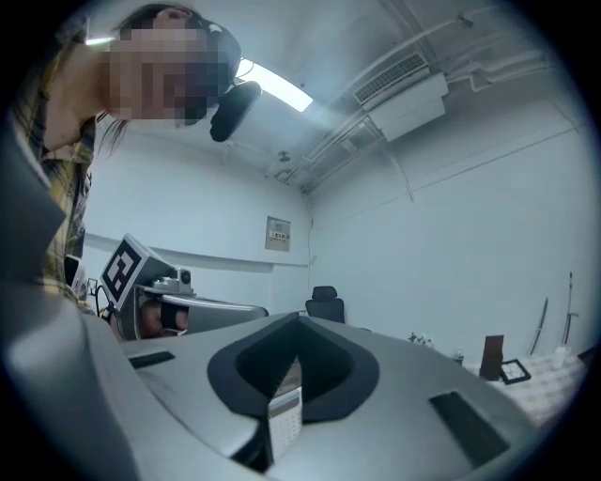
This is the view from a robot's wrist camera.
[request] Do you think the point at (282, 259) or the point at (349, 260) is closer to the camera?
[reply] point at (349, 260)
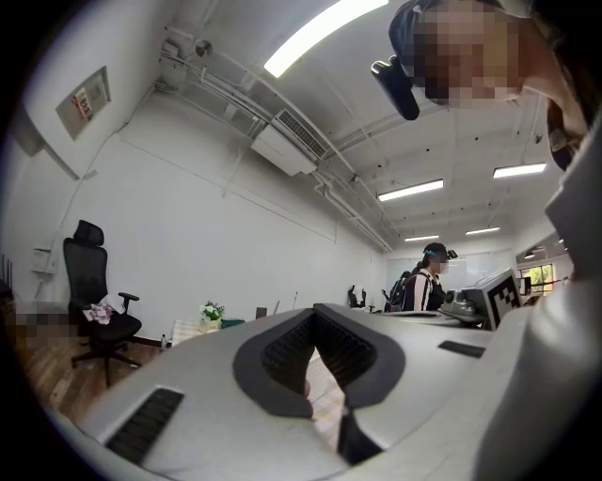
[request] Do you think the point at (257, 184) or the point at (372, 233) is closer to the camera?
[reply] point at (257, 184)
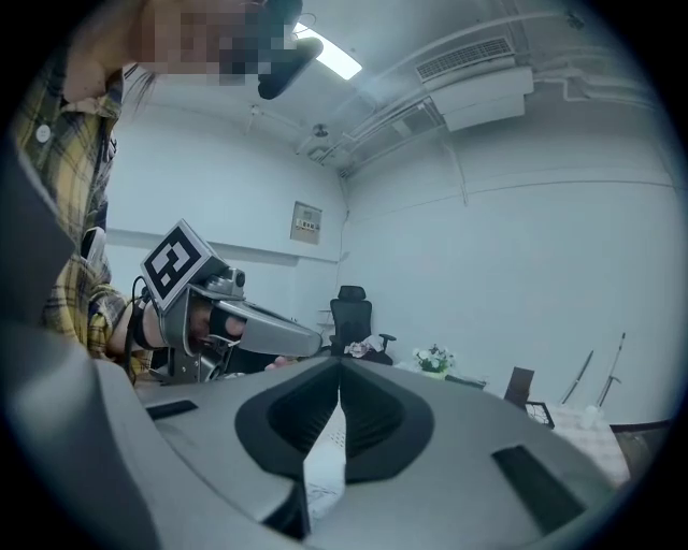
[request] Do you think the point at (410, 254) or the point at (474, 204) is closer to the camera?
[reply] point at (474, 204)
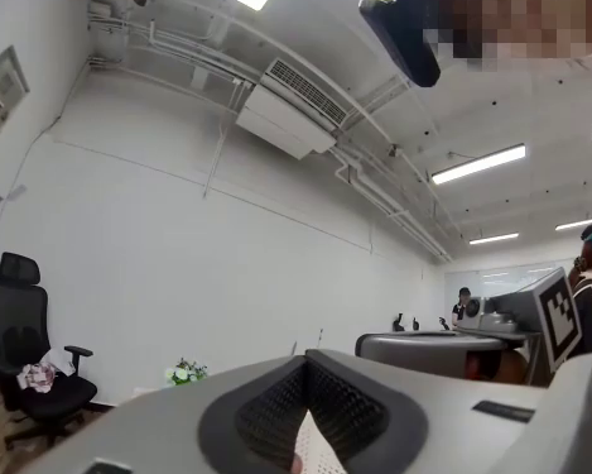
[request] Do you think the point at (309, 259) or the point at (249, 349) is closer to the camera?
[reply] point at (249, 349)
